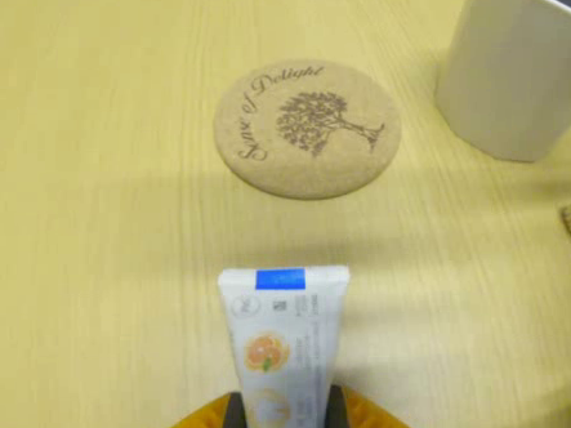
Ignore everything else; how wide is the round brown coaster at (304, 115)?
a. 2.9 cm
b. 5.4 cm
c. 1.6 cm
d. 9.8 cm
d.
